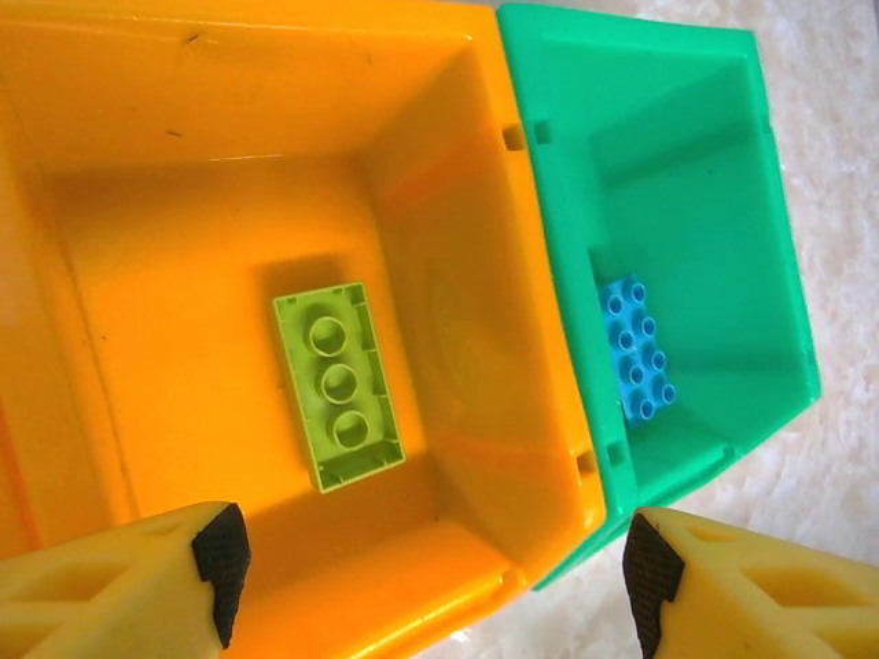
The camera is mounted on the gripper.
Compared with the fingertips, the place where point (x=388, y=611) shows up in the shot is lower.
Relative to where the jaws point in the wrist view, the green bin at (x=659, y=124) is 53 mm up.
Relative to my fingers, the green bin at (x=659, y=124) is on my right.
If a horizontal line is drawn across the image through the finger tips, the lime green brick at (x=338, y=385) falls above it.
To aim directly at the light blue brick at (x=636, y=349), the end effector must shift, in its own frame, down.
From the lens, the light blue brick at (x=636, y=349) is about 236 mm away.
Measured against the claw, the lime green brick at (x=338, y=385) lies left.
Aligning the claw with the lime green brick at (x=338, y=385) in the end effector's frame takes 32 mm left and 23 mm down.
